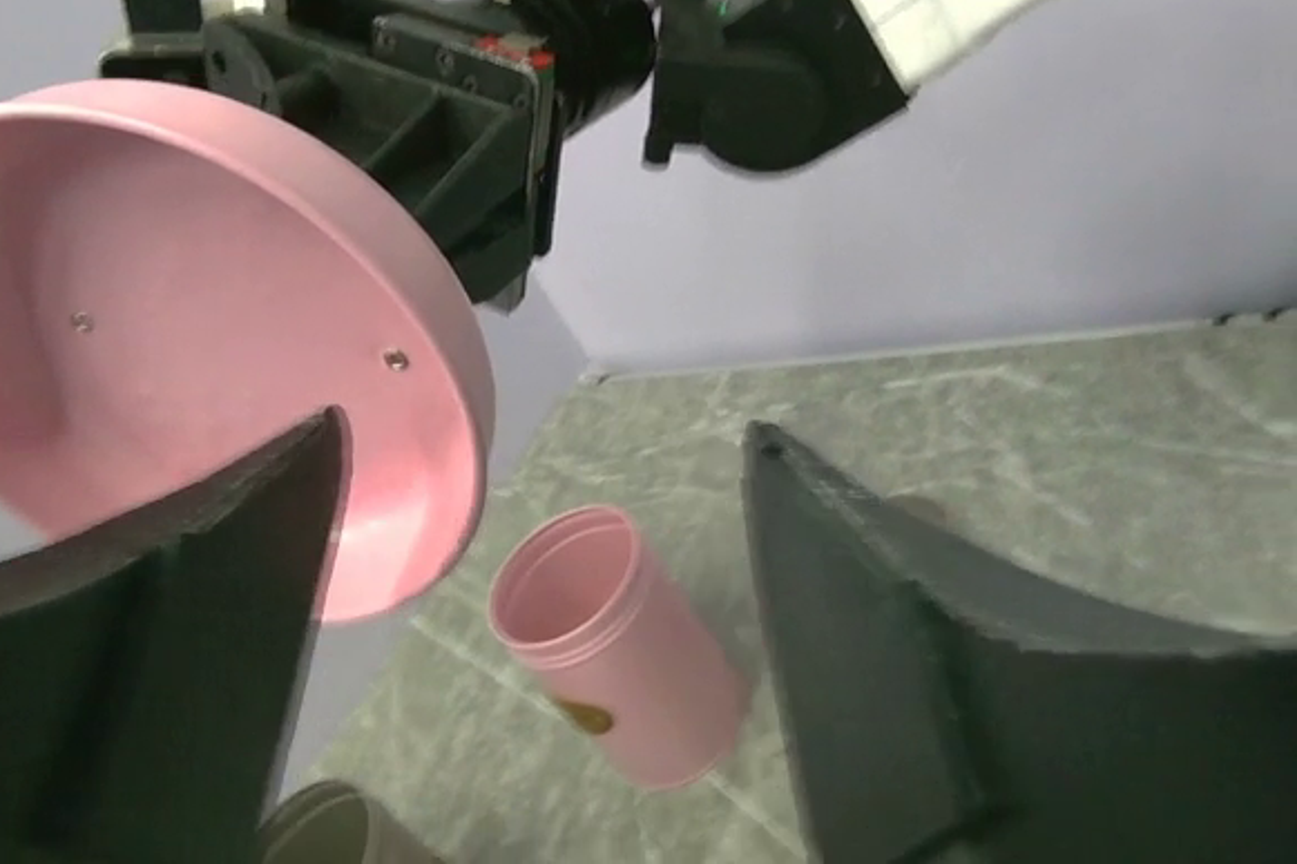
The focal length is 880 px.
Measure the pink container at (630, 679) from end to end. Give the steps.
Real span ≈ 18.6 cm
Opposite edges: (531, 537), (714, 765)
Span in pixels = √((714 - 531)² + (765 - 537)²) = 292 px
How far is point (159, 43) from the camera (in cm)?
26.7
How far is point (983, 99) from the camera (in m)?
0.659
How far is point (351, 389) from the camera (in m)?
0.166
